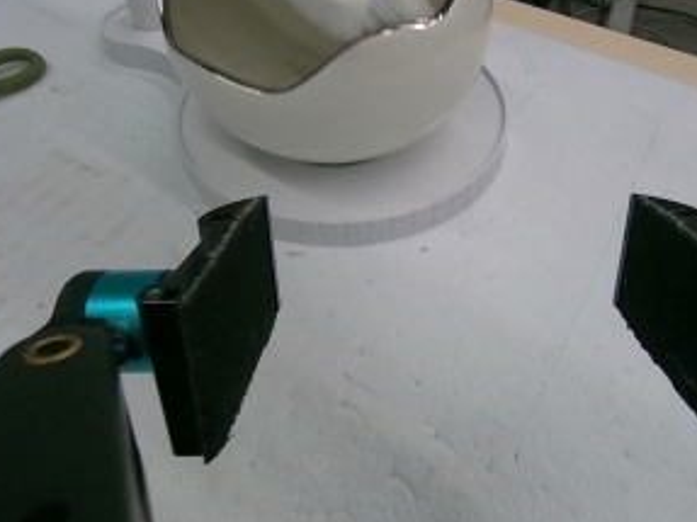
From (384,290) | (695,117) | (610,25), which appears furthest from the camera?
(610,25)

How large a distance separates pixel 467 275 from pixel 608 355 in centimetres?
6.3

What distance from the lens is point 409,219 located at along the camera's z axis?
226 millimetres

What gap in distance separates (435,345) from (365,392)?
0.105ft

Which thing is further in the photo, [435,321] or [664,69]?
[664,69]

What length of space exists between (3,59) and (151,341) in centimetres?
31.8

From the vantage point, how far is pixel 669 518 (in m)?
0.155

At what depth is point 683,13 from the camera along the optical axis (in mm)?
1560

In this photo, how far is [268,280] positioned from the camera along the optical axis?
11.3 cm

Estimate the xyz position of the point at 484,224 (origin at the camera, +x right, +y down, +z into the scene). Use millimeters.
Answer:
(62, -16, 234)

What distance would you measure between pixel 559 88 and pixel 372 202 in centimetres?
15.0

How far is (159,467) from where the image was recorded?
17.7cm

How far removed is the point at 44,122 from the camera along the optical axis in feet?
0.962

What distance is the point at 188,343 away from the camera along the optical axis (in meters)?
0.077

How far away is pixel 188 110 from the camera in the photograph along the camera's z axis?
27.2 cm

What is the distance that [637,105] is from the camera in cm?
28.2

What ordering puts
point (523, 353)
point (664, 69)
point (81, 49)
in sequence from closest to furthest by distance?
point (523, 353)
point (664, 69)
point (81, 49)

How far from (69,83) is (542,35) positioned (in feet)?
0.943

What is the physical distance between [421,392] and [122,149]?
194 millimetres

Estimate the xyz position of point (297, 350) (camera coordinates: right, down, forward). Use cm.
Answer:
(-1.8, 3.4, 20.0)

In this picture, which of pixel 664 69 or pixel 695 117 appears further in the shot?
pixel 664 69

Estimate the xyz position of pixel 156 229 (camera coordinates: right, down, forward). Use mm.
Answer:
(-83, -14, 242)

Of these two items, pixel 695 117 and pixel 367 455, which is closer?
pixel 367 455
